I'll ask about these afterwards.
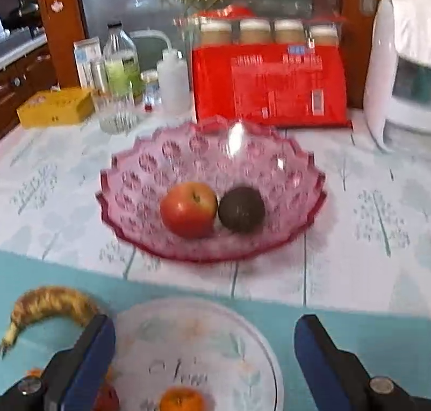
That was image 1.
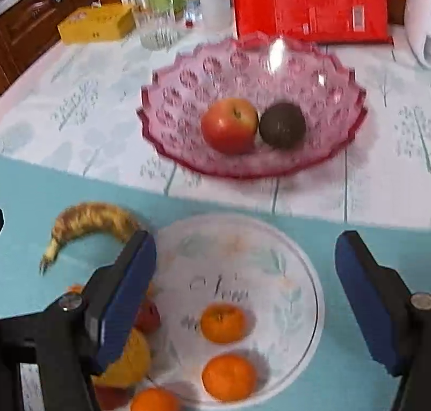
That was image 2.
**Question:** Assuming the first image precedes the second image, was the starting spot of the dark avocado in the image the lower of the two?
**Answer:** yes

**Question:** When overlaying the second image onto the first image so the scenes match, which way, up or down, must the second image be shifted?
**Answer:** down

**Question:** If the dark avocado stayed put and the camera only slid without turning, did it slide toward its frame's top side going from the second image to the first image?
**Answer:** yes

